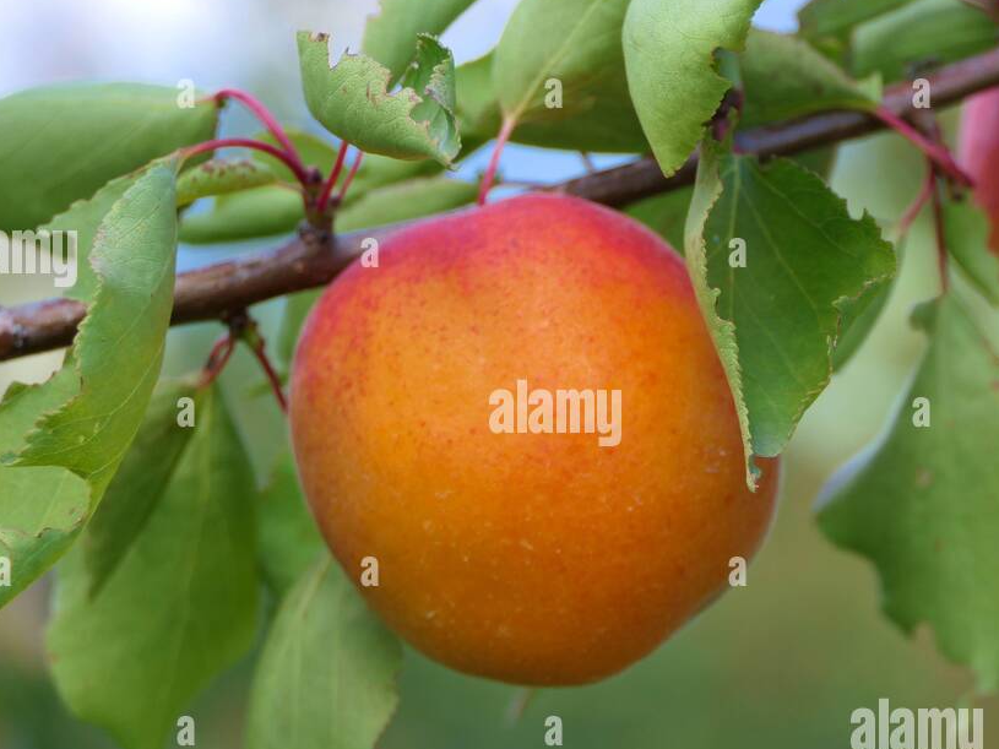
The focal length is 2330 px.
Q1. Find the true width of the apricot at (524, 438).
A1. 4.9 cm

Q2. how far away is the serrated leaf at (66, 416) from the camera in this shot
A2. 21.0 cm

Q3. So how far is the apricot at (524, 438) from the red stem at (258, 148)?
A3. 4.4 cm

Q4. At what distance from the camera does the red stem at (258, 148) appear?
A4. 24.4 cm

